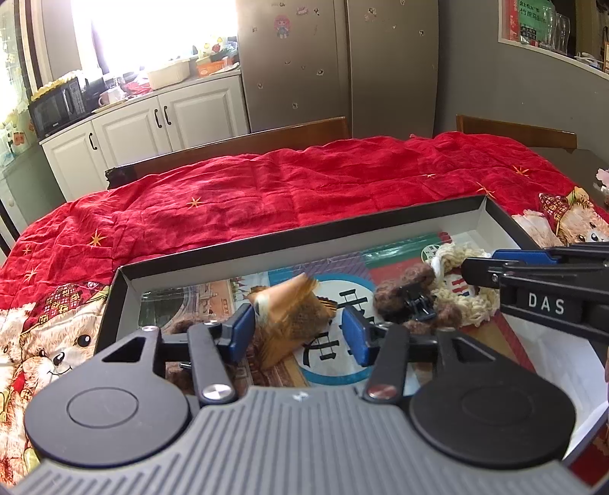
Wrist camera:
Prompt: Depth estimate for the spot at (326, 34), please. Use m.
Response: 0.914 m

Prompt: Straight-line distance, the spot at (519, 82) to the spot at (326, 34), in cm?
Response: 79.2 cm

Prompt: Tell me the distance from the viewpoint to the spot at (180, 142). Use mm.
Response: 1420 mm

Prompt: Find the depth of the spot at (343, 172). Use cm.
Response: 33.6 cm

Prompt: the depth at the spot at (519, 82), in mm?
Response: 707 mm

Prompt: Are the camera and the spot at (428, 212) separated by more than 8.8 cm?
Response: yes

